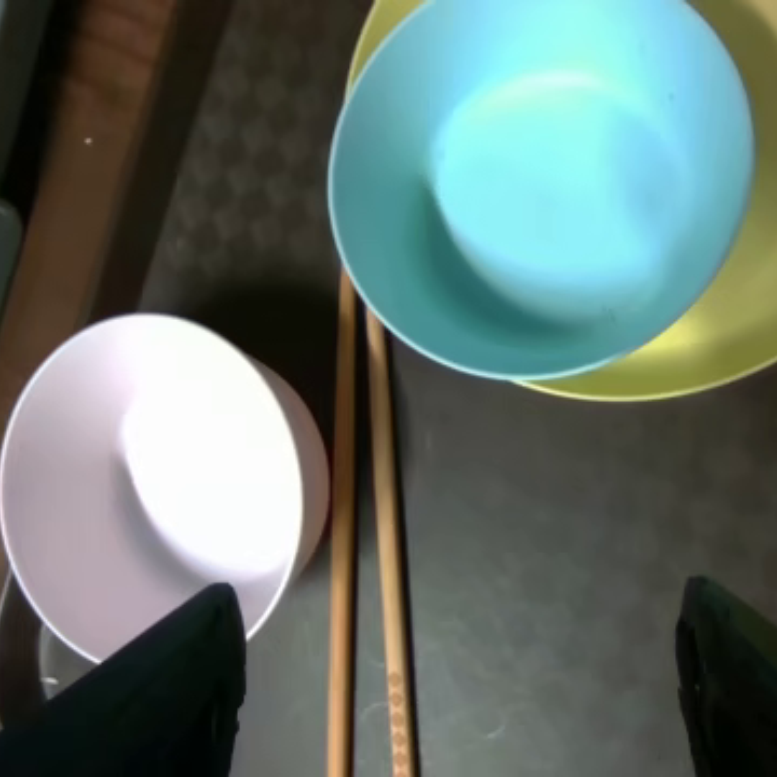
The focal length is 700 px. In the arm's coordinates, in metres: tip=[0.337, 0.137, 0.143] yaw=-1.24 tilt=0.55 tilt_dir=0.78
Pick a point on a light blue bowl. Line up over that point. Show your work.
Light blue bowl: pixel (542, 160)
Where the gripper would land: (562, 512)
Gap right in the image ≈ -0.005 m
Gap up in the image ≈ 0.121 m
Image right, in the arm's axes = (cos(yaw), sin(yaw)) = (cos(-1.24), sin(-1.24)) = (0.325, -0.946)
Image up, in the arm's axes = (-sin(yaw), cos(yaw)) = (0.946, 0.325)
Move = gap right × image right + gap up × image up = -0.005 × (0.325, -0.946) + 0.121 × (0.946, 0.325) = (0.113, 0.044) m
Target = tip + move = (0.337, 0.137) + (0.113, 0.044) = (0.450, 0.181) m
Length of the move = √(0.113² + 0.044²) = 0.121 m
Lined up before the move (within 0.02 m)? 0.121 ≥ 0.02, so no
